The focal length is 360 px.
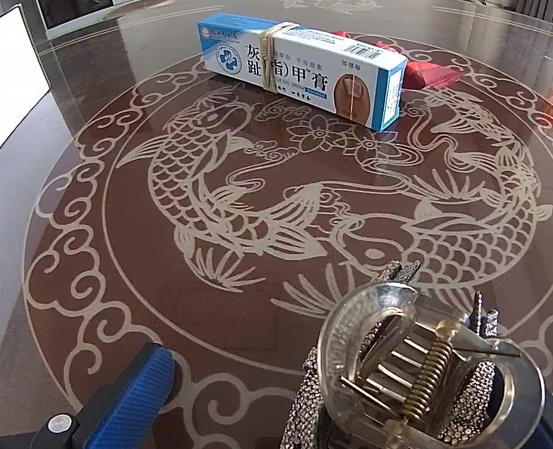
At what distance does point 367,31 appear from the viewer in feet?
0.976

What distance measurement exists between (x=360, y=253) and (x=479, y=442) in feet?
0.304

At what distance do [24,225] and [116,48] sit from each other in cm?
26.5

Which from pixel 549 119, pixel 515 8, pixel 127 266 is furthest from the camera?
pixel 515 8

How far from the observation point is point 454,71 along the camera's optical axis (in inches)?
9.43

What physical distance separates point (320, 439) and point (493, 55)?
347mm

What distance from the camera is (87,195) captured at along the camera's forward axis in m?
0.185

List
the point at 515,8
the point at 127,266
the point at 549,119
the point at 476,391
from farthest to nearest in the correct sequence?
1. the point at 515,8
2. the point at 549,119
3. the point at 127,266
4. the point at 476,391

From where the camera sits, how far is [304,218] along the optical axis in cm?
15.7

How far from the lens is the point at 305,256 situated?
0.472 ft

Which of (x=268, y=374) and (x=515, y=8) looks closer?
(x=268, y=374)

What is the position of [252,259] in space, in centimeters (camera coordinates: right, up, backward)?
(-1.0, -1.4, -14.6)

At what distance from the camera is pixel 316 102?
20.6cm

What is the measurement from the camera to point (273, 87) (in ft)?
0.719

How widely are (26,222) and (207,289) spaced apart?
0.451 ft

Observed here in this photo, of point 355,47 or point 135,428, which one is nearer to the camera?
point 135,428

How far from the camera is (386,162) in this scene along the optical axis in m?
0.175

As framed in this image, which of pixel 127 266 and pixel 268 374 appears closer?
pixel 268 374

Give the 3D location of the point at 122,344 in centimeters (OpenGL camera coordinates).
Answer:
(-6.3, -4.6, -12.7)

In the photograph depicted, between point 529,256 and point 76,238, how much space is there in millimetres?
222

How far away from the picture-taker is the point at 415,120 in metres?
0.197

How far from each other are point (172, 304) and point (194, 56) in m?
0.239

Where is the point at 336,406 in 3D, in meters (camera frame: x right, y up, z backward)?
(0.012, -0.040, -0.070)
